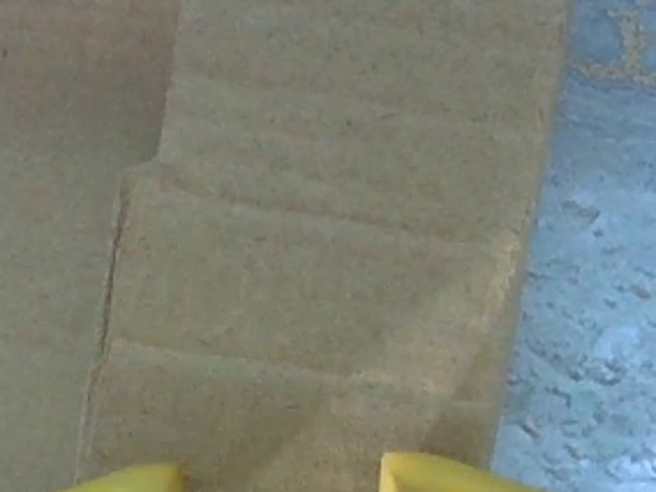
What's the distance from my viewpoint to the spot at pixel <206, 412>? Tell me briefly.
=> Looking through the camera, the spot at pixel <206, 412> is about 9.7 centimeters away.
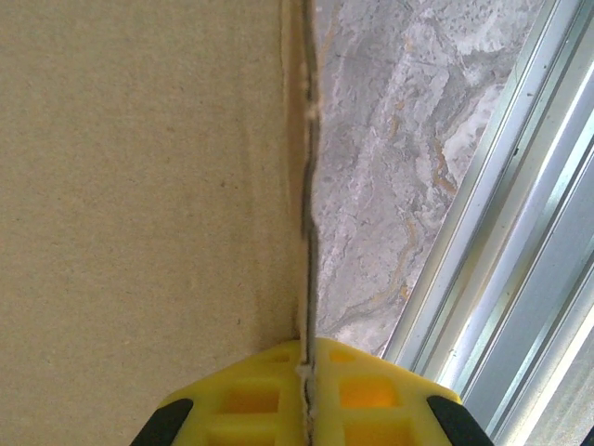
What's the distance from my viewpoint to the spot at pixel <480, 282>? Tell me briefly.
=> Looking through the camera, the spot at pixel <480, 282> is about 15.6 centimeters away.
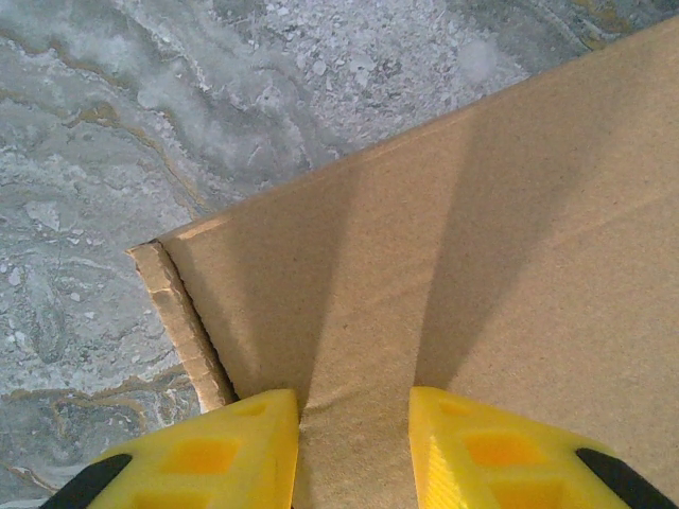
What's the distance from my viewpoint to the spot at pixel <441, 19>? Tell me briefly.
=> Looking through the camera, the spot at pixel <441, 19> is about 12.3 centimeters away.
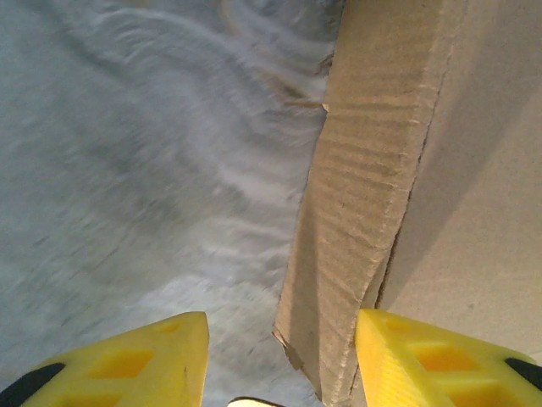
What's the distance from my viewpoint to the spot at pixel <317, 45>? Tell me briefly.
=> Looking through the camera, the spot at pixel <317, 45> is about 10.8 centimeters away.
